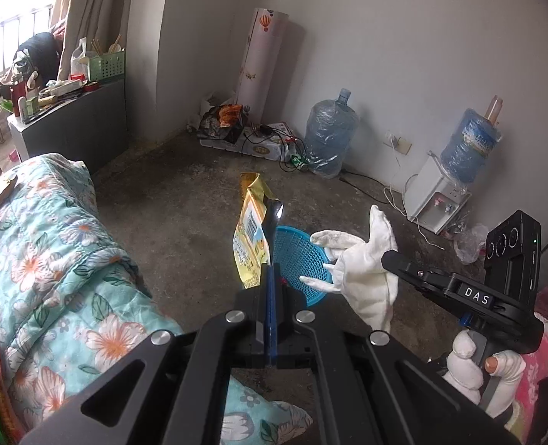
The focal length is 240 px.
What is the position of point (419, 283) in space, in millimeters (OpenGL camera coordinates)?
(124, -53, -170)

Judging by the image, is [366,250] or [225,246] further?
[225,246]

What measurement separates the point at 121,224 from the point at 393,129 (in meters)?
1.482

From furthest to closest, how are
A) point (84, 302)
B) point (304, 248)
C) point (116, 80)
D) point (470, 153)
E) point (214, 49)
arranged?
1. point (214, 49)
2. point (470, 153)
3. point (116, 80)
4. point (304, 248)
5. point (84, 302)

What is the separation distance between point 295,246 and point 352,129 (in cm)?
81.0

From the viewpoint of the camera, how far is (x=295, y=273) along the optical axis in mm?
766

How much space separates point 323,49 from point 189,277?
4.348ft

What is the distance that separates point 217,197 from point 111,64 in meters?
0.848

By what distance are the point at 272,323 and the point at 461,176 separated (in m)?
1.375

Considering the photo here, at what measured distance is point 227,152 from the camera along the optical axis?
1251mm

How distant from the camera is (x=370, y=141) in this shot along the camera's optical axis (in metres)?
1.309

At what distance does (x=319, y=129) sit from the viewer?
1160 mm

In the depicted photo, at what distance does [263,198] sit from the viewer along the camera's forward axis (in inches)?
6.05

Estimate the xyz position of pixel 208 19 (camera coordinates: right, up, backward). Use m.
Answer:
(-0.359, 1.105, -0.896)

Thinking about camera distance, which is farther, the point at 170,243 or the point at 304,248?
the point at 170,243

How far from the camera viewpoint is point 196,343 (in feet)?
0.222

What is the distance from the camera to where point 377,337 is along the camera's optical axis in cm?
6.9

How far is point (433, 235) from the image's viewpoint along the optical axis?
4.043 feet

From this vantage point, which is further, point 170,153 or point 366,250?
point 170,153

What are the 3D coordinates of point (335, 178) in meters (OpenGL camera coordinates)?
(0.357, 0.253, -1.333)

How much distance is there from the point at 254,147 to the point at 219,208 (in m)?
0.454

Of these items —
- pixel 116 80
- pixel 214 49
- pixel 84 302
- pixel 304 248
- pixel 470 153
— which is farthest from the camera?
pixel 214 49

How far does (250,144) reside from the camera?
1221 mm
